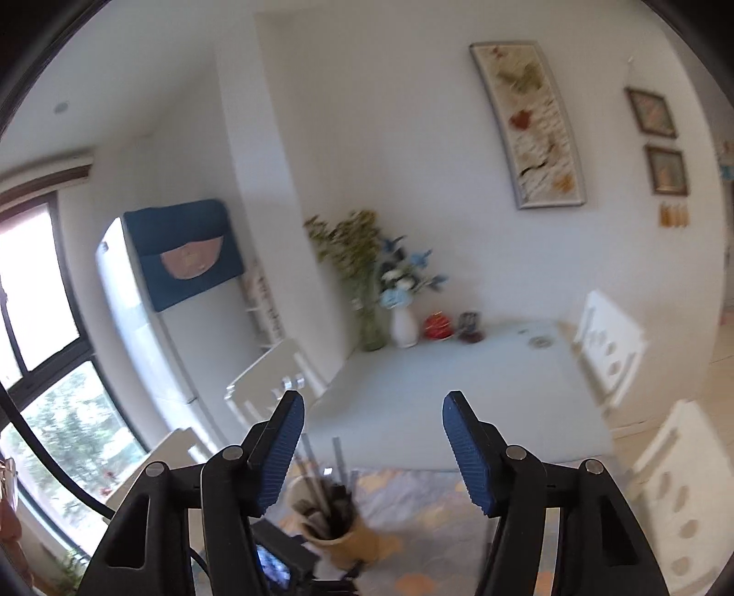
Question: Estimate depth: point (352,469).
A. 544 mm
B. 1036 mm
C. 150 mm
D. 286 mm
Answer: A. 544 mm

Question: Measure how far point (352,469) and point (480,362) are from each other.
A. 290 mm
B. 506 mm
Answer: B. 506 mm

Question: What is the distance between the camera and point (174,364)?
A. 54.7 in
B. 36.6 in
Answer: B. 36.6 in

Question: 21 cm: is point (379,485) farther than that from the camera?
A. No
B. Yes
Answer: B. Yes

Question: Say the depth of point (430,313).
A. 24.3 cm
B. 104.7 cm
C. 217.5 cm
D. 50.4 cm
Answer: B. 104.7 cm

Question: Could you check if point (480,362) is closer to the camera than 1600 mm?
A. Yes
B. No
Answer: A. Yes

